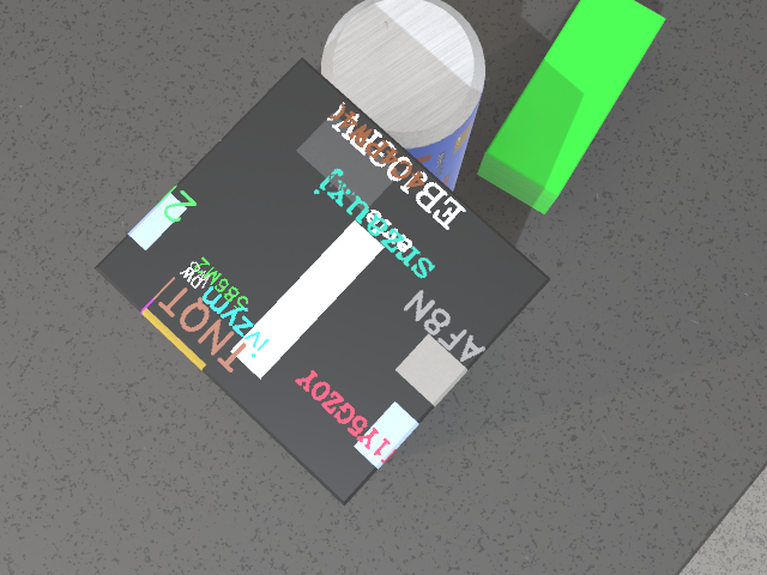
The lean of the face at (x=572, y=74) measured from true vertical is 90°.
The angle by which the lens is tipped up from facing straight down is 9°.
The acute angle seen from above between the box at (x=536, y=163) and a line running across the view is 58°.
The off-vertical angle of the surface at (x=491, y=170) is 0°.
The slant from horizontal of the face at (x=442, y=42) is 0°.
